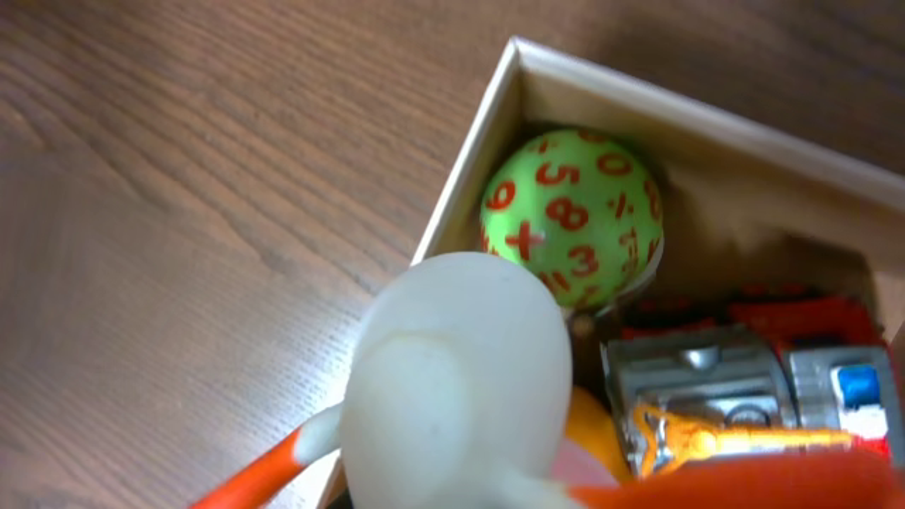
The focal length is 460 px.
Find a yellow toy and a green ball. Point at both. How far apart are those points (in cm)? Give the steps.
Yellow toy: at (696, 440), depth ~ 14.1 cm
Green ball: at (570, 204), depth ~ 14.7 cm
Offset in the image plane ~ 8.3 cm
Depth offset = 14.7 - 14.1 = 0.6 cm
Distance = sqrt(offset in the image plane**2 + depth offset**2) = sqrt(8.3**2 + 0.6**2) = 8.3 cm
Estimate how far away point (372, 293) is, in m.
0.241
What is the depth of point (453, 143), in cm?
22.9
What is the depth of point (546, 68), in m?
0.126
